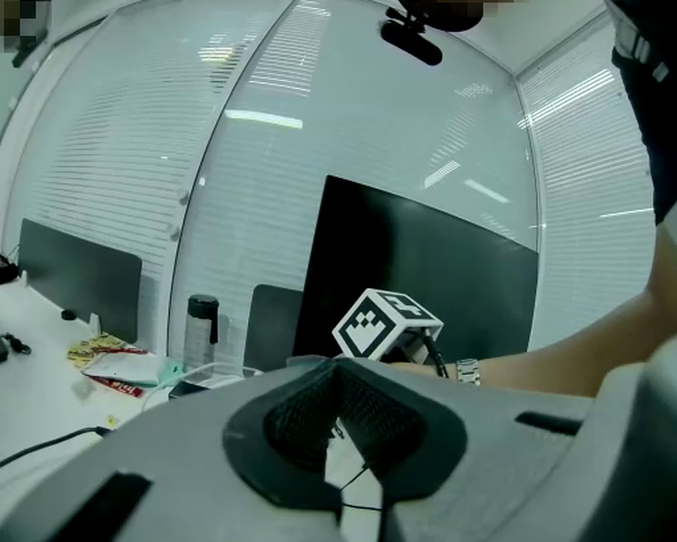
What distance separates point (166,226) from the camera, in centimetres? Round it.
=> 42 centimetres
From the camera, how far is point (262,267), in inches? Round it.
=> 19 inches
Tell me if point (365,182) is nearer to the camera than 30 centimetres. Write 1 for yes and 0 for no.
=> 0
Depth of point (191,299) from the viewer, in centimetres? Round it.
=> 38 centimetres
